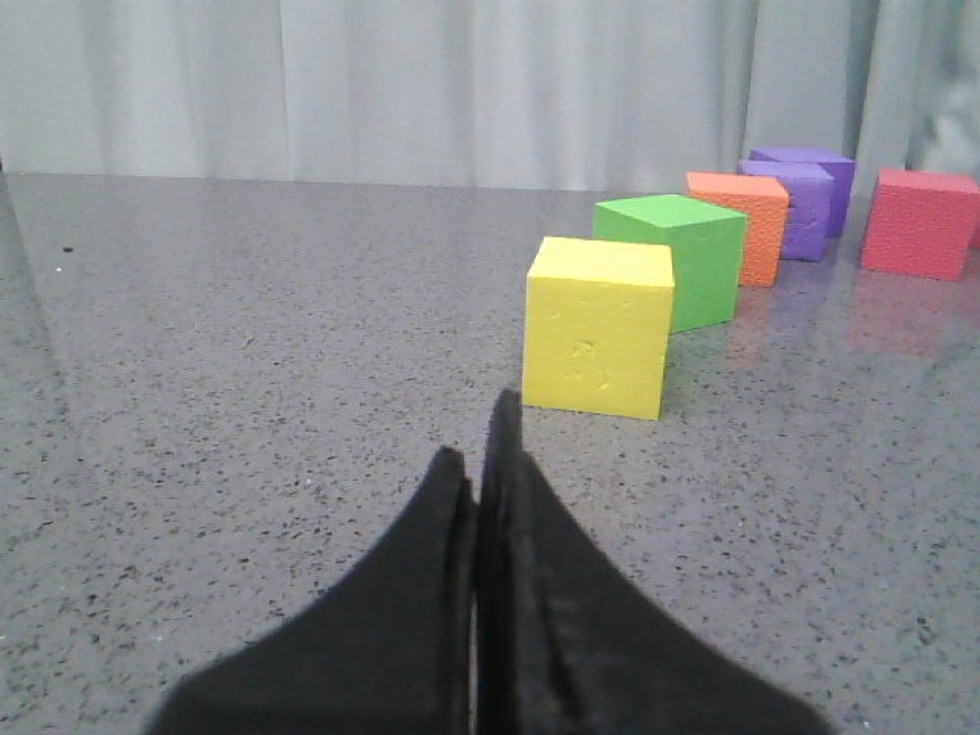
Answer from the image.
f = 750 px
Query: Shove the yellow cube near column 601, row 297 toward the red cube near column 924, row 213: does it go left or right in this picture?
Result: right
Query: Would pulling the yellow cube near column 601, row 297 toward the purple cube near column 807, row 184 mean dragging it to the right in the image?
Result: yes
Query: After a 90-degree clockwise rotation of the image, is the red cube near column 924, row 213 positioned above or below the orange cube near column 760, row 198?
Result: below
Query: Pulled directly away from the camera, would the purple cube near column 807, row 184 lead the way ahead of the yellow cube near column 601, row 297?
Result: yes
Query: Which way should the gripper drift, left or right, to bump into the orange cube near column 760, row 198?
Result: right
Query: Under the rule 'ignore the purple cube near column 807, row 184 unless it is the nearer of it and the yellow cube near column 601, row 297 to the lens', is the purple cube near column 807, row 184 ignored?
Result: yes
